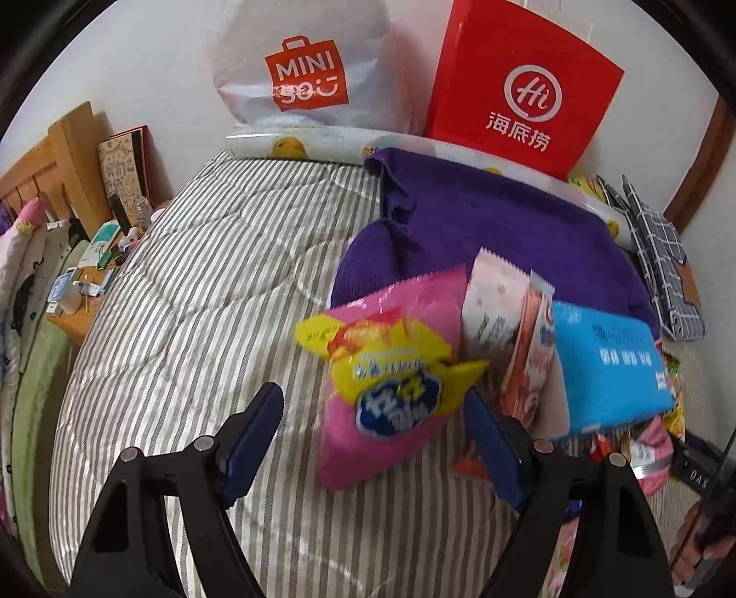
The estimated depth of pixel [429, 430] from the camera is 131 mm.
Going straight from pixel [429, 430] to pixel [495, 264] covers 98 mm.
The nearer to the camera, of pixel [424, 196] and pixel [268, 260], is pixel [268, 260].
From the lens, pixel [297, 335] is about 164 mm away.
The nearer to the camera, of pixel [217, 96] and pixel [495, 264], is pixel [495, 264].
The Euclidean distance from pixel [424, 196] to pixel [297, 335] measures 214 mm.
